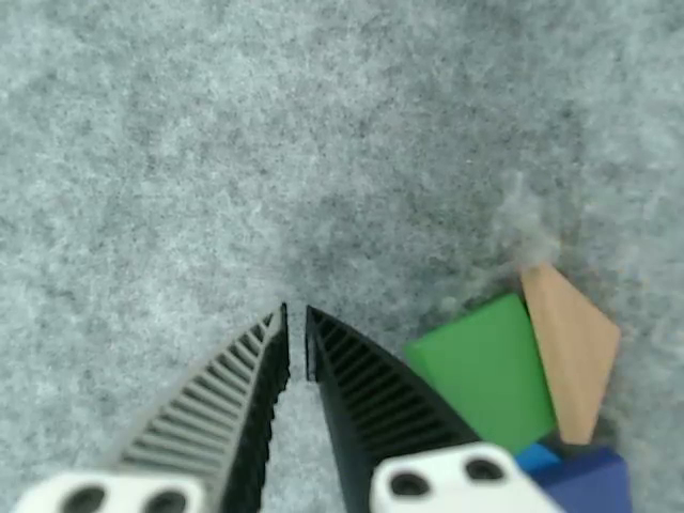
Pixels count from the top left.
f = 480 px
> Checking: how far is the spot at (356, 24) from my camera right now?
about 5.0in
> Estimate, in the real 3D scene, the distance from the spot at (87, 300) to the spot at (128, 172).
about 1.4in
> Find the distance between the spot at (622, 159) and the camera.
about 5.1in
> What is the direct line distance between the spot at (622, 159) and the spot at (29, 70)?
about 6.2in
